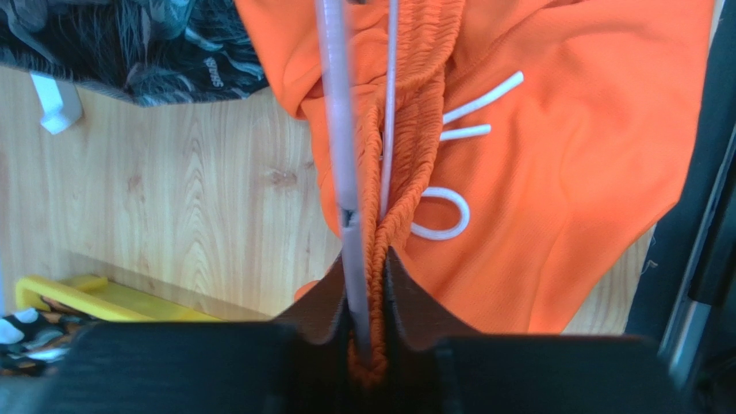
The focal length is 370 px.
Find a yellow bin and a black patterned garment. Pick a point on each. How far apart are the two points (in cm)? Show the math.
Yellow bin: at (108, 301), depth: about 37.6 cm
Black patterned garment: at (157, 52), depth: about 26.0 cm
Difference in the image plane: about 23.5 cm
Depth difference = 37.6 - 26.0 = 11.6 cm
Total distance = sqrt(difference in the image plane^2 + depth difference^2) = sqrt(23.5^2 + 11.6^2) = 26.2 cm
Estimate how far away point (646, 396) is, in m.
0.030
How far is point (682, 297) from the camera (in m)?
0.249
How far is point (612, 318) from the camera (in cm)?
26.2
